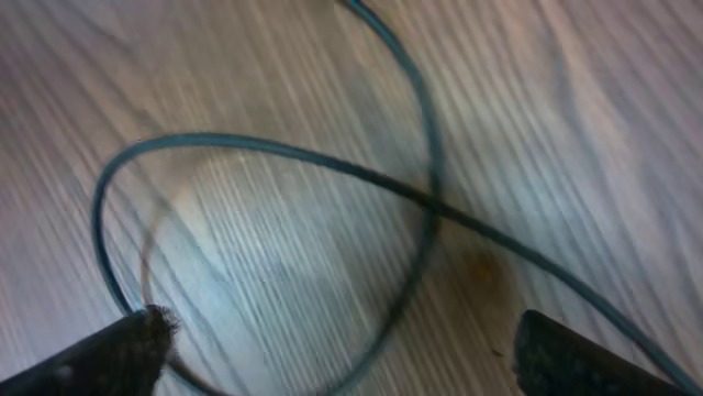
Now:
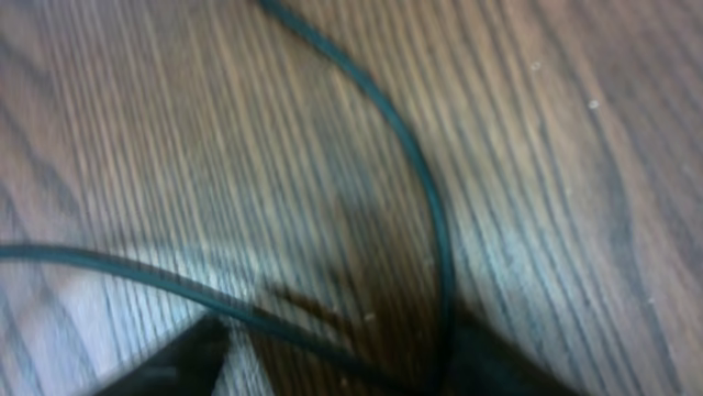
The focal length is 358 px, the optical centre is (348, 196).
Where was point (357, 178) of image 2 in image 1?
[359, 75]
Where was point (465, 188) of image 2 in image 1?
[439, 68]
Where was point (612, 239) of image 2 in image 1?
[553, 86]
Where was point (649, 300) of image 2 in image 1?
[583, 126]
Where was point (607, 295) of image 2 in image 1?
[552, 127]
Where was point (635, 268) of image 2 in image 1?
[571, 105]
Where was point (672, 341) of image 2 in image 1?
[601, 153]
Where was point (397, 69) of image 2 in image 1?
out of view
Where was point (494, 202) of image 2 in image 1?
[462, 74]
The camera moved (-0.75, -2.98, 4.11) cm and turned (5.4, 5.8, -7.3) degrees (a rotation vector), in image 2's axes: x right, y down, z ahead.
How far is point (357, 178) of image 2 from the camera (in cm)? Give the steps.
In image 1: (359, 75)
Lens distortion: small
Without the rotation = (359, 75) rotated by (-5.4, -5.8, 7.3) degrees = (336, 112)
Parallax in y = 112 − 178 = -66 px
Pixels from centre = 112 − 196 = -84 px
Depth = (focal length × move down − pixels from centre × move ahead) / parallax = (358 × (-2.98) − (-84) × 4.11) / (-66) = (-1066.84 − (-345.24)) / (-66) = -721.6 / (-66) = 10.9 cm
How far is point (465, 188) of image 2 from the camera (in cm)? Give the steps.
In image 1: (439, 68)
Lens distortion: small
Without the rotation = (439, 68) rotated by (-5.4, -5.8, 7.3) degrees = (412, 117)
Parallax in y = 117 − 188 = -71 px
Pixels from centre = 117 − 196 = -79 px
Depth = (focal length × move down − pixels from centre × move ahead) / parallax = (358 × (-2.98) − (-79) × 4.11) / (-71) = (-1066.84 − (-324.69)) / (-71) = -742.15 / (-71) = 10.5 cm
